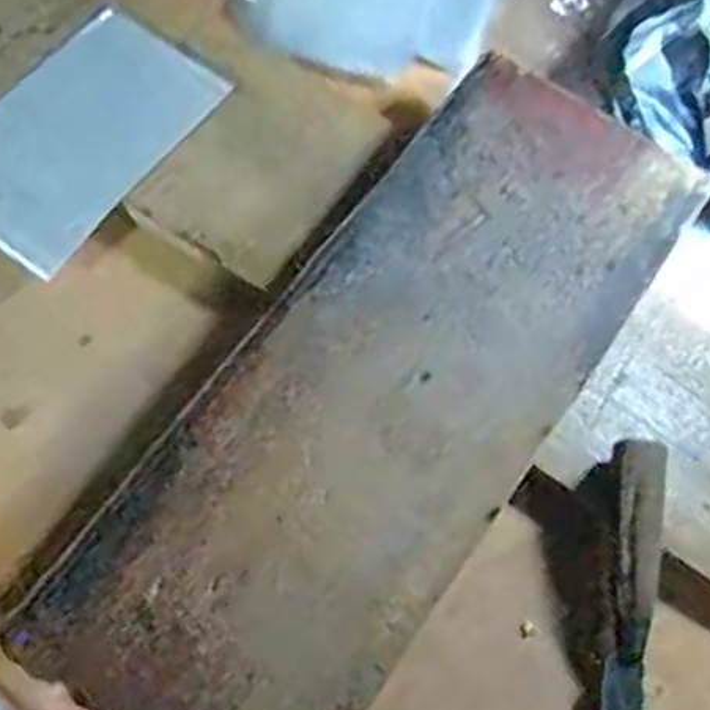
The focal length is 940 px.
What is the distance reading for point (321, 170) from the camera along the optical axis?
64.8 centimetres

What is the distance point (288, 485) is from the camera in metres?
0.53

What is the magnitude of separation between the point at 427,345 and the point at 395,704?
20.6 cm

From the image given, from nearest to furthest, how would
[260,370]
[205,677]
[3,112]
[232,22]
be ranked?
[205,677] → [260,370] → [3,112] → [232,22]

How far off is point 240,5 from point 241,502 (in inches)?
15.07

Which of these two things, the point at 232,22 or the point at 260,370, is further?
the point at 232,22

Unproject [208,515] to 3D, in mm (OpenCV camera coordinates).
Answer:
(-80, 88, 520)

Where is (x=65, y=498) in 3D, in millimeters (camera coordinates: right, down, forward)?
(-167, 83, 553)

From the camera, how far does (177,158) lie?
2.034 feet

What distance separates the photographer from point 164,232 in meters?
0.61

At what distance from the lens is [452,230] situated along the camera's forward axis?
585 mm

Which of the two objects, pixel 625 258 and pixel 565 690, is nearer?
pixel 565 690

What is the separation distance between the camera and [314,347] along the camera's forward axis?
55.3 cm

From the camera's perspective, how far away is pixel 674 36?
646 millimetres

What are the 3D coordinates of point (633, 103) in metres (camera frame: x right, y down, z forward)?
(0.190, -0.172, 0.634)

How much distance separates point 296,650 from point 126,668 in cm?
8.7

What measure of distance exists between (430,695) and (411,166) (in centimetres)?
32.1

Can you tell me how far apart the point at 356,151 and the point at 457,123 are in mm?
88

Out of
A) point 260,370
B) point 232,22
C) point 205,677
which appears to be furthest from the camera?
point 232,22

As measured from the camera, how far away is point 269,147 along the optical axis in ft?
2.12

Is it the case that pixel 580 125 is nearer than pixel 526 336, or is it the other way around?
pixel 526 336

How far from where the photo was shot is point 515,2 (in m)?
0.73

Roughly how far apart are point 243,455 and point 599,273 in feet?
0.80
